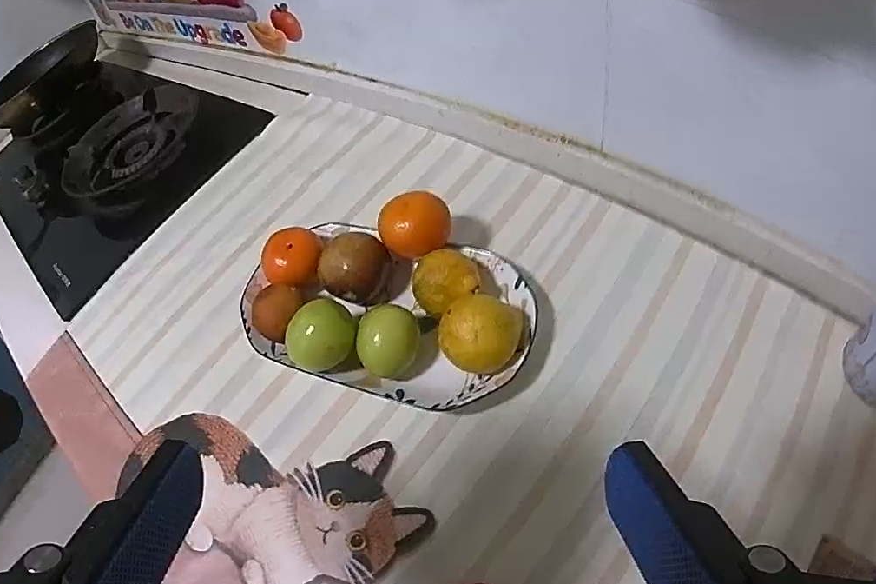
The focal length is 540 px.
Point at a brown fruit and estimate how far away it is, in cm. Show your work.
Position in the image: (354, 262)
Edge pixels: (322, 253), (382, 277)
Size in pixels = √((382 − 322)² + (277 − 253)²) = 65 px
True size ≈ 5.6 cm
Distance = focal length × true size / size in pixels = 540 × 5.6 / 65 = 46.5 cm
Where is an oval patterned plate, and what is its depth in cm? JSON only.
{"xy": [437, 383], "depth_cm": 43.6}
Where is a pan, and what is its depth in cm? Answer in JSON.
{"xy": [41, 82], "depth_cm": 74.4}
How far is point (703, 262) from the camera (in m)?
0.452
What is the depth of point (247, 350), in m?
0.505
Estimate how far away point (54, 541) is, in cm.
122.9
